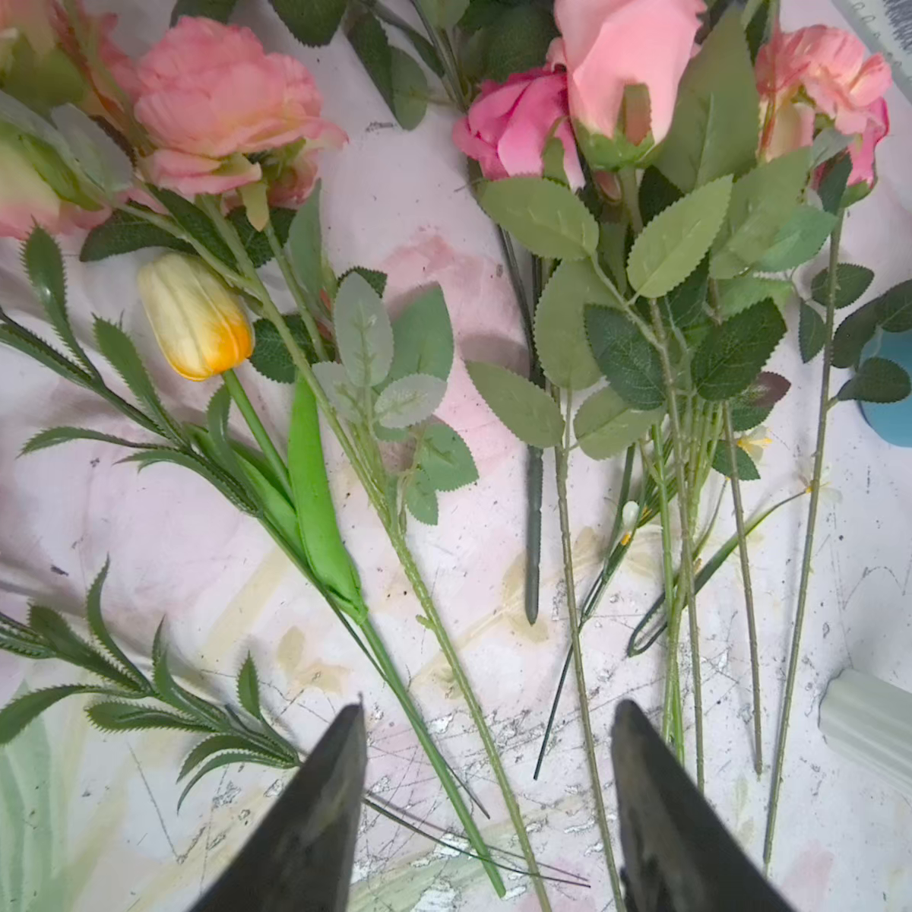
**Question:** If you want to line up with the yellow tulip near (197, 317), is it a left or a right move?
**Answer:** The yellow tulip near (197, 317)? left.

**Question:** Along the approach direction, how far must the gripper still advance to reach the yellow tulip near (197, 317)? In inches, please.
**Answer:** The yellow tulip near (197, 317): 5 inches.

